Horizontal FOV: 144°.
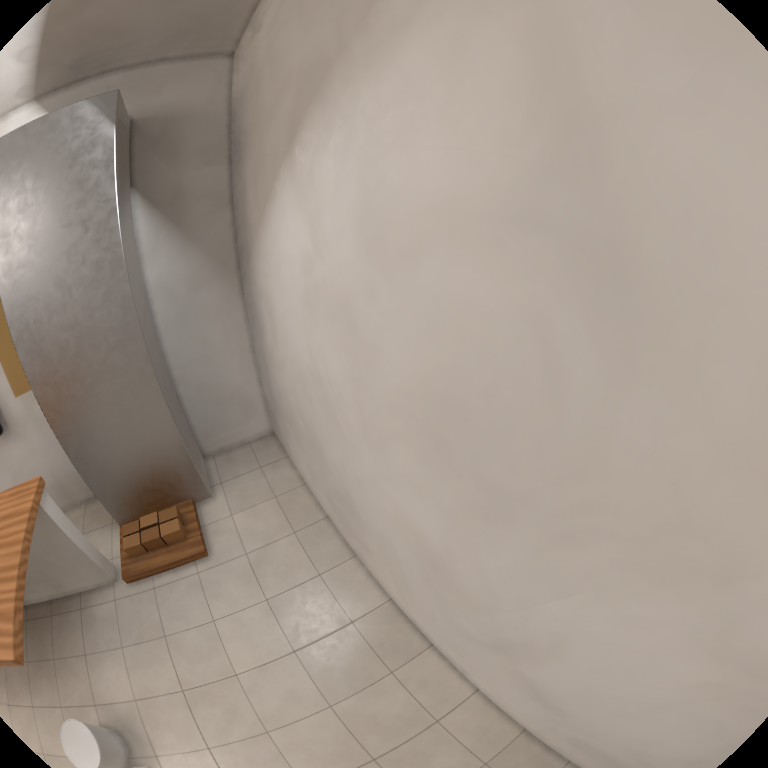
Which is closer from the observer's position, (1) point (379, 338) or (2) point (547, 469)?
(2) point (547, 469)

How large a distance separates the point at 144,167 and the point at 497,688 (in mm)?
2803

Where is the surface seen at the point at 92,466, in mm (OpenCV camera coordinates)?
(-1585, 449, 1084)

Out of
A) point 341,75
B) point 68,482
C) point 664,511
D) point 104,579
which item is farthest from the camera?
point 68,482

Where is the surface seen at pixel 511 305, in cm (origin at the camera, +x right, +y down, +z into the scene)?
(14.7, -9.1, 32.5)

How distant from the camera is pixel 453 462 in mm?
510

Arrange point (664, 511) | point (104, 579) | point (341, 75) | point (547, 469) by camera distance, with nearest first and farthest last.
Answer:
point (664, 511), point (547, 469), point (341, 75), point (104, 579)

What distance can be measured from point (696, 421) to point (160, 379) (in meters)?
1.81

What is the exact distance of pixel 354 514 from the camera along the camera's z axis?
1138mm

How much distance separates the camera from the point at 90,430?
1.04 metres

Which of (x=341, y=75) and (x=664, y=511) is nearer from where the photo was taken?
(x=664, y=511)

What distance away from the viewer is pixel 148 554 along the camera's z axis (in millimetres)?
1161

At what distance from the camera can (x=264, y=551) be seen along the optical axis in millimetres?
1369

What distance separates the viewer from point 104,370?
39.84 inches

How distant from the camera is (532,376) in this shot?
13.03 inches

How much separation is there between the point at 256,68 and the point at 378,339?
1.30m

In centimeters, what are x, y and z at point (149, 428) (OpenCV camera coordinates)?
(-122.0, 23.2, 125.8)

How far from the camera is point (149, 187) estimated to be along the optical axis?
1.06m

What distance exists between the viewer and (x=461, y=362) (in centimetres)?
42.4

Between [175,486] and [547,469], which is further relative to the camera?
[175,486]

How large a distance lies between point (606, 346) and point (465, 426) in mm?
255

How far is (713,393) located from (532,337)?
0.21 meters

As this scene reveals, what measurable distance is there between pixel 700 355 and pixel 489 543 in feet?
1.51
